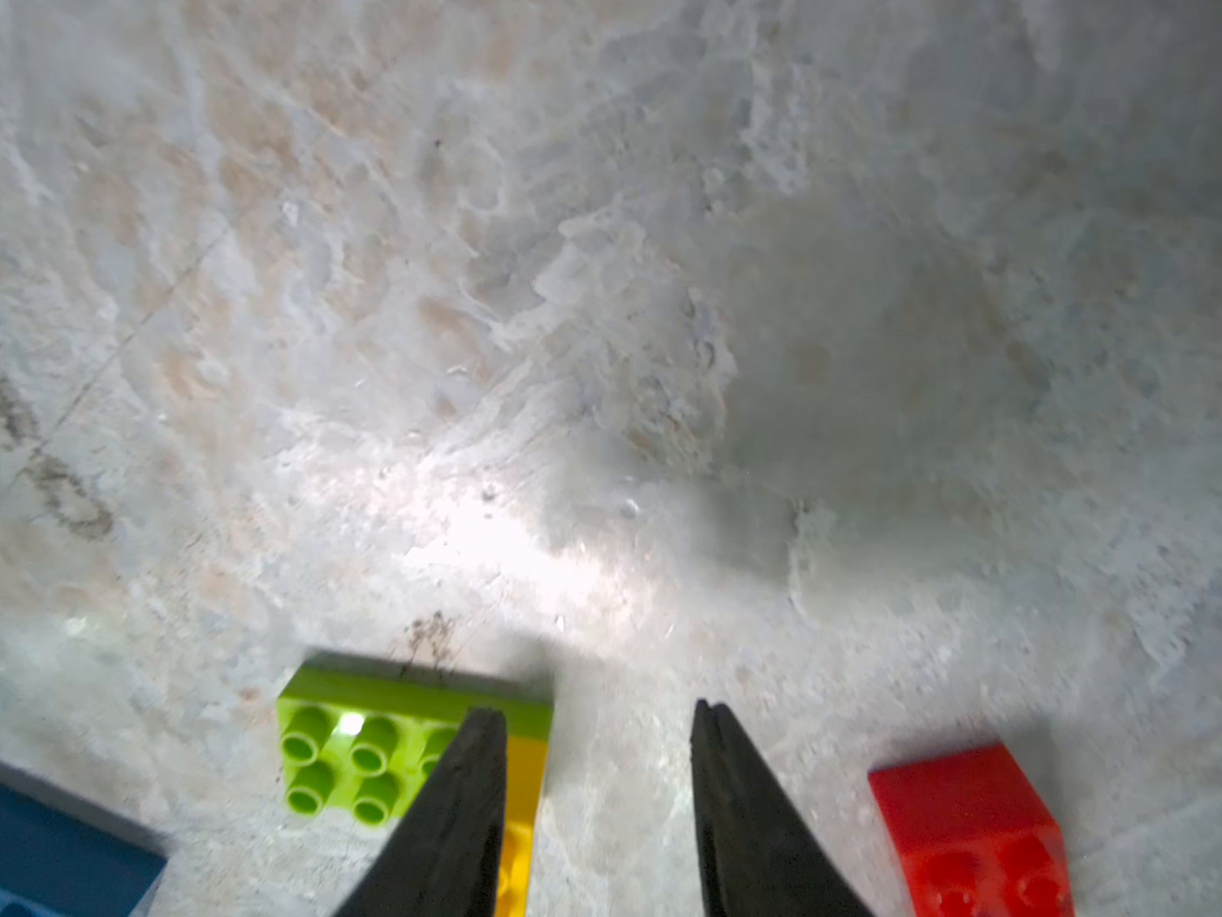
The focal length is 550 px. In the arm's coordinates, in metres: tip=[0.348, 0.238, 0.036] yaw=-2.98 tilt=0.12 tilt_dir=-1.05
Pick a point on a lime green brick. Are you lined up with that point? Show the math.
Lime green brick: at (364, 772)
Where the gripper would land: (591, 618)
Gap right in the picture ≈ -0.052 m
Gap up in the picture ≈ -0.031 m
Picture right, in the arm's axes = (cos(yaw), sin(yaw)) = (cos(-2.98), sin(-2.98)) = (-0.987, -0.161)
Picture up, in the arm's axes = (-sin(yaw), cos(yaw)) = (0.161, -0.987)
Move = gap right × picture right + gap up × picture up = -0.052 × (-0.987, -0.161) + (-0.031) × (0.161, -0.987) = (0.046, 0.039) m
Goal = tip + move = (0.348, 0.238) + (0.046, 0.039) = (0.394, 0.277) m
Length of the move = √(0.046² + 0.039²) = 0.060 m
Lined up (within 0.02 m)? 0.060 ≥ 0.02, so no
